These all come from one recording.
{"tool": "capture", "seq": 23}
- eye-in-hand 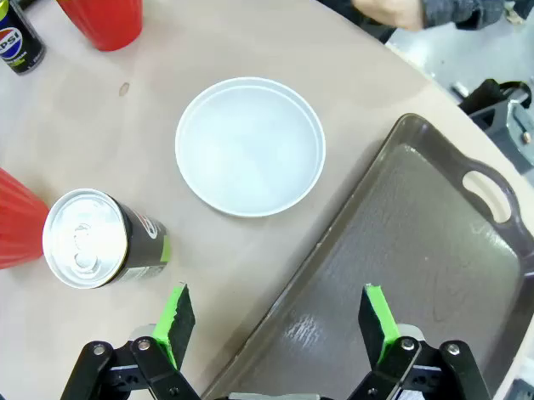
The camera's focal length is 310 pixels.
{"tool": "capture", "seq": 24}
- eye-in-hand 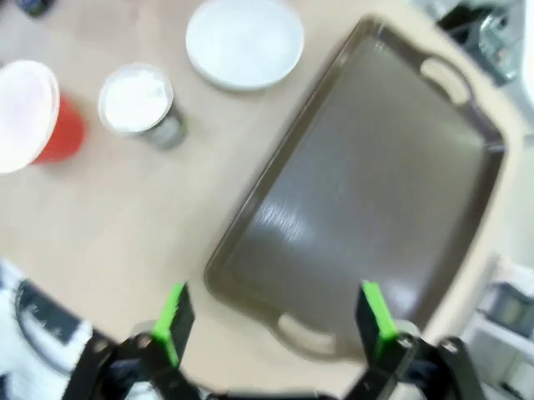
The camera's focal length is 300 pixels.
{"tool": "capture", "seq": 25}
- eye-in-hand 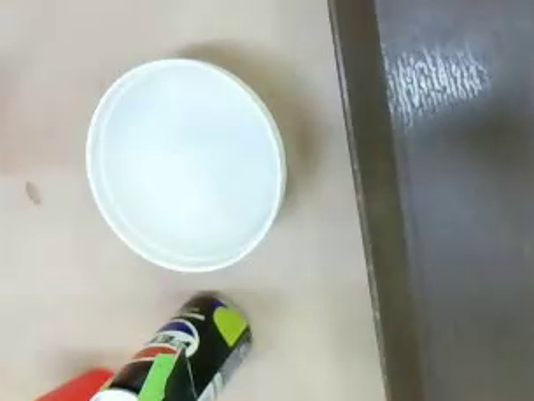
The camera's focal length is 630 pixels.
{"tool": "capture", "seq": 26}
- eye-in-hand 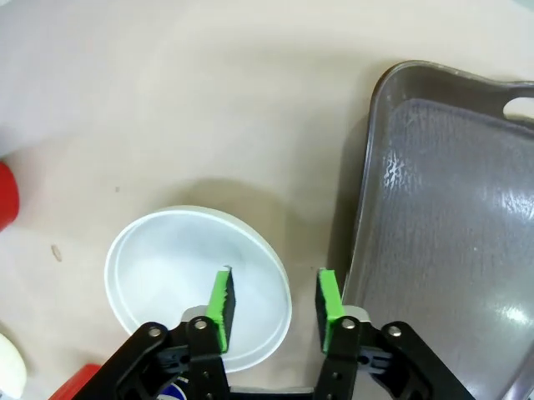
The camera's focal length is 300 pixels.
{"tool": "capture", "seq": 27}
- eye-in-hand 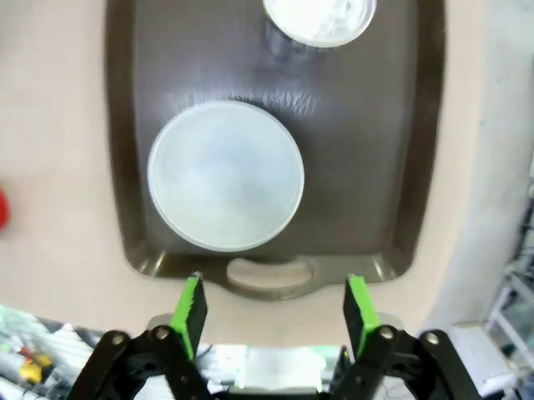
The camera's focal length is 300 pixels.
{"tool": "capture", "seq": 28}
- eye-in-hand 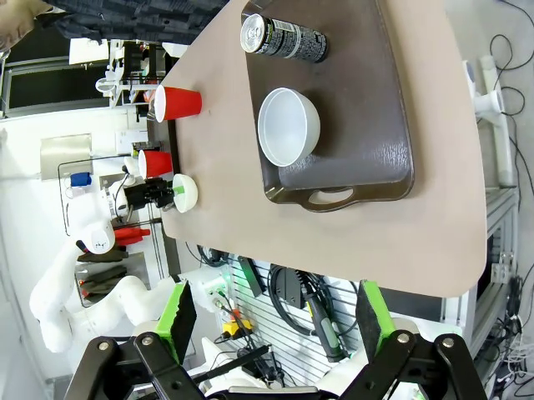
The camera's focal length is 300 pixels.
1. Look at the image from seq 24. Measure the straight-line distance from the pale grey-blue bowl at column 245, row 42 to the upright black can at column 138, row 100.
6.9 in
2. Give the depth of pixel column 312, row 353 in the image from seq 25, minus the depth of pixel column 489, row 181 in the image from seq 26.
8.7 in
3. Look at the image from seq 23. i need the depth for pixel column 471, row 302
10.5 in
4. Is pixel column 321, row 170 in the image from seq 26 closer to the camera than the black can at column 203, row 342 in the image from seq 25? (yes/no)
yes
